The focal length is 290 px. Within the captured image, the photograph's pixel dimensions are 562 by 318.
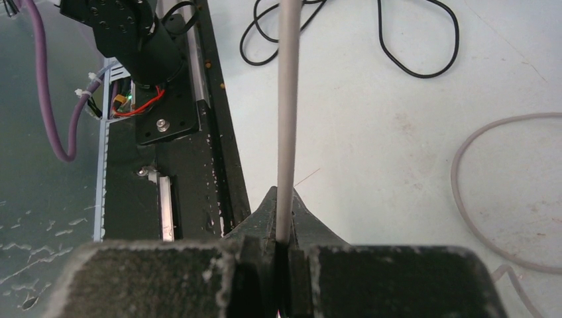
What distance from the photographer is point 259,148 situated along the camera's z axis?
0.294 metres

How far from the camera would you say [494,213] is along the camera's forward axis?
0.232m

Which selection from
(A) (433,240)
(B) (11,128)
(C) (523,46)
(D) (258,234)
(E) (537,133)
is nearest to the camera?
(D) (258,234)

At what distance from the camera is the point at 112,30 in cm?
25.4

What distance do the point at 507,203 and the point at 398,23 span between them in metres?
0.229

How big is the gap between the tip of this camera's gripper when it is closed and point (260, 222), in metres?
0.054

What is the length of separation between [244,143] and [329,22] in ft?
0.629

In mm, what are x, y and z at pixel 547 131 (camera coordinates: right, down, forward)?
(238, -25, 254)

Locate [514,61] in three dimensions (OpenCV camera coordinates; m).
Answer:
(0.238, -0.101, 0.290)

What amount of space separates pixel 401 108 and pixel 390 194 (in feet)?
0.303

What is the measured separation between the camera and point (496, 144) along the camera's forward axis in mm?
256

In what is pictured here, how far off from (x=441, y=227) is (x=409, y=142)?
82 millimetres

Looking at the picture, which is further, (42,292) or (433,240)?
(42,292)

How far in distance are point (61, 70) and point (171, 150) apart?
24.0 cm

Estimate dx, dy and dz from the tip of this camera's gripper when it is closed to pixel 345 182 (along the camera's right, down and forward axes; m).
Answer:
(0.058, 0.003, 0.114)

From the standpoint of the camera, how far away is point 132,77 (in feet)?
1.067

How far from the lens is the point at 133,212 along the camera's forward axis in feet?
0.913

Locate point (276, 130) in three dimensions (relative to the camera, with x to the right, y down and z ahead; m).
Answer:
(-0.008, -0.031, 0.300)

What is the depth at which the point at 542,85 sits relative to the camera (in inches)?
10.76

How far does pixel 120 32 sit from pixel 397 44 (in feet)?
0.940

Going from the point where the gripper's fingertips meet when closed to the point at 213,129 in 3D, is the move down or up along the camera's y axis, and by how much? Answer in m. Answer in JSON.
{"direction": "up", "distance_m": 0.051}

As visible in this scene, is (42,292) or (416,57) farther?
(416,57)

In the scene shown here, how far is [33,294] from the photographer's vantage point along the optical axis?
0.846 feet

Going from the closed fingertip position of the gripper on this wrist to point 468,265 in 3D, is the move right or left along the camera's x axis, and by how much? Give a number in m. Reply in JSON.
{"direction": "right", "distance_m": 0.023}

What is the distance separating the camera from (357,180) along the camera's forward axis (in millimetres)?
263

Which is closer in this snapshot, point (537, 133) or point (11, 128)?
point (537, 133)

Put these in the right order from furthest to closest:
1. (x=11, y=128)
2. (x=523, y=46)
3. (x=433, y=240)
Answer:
(x=11, y=128) → (x=523, y=46) → (x=433, y=240)
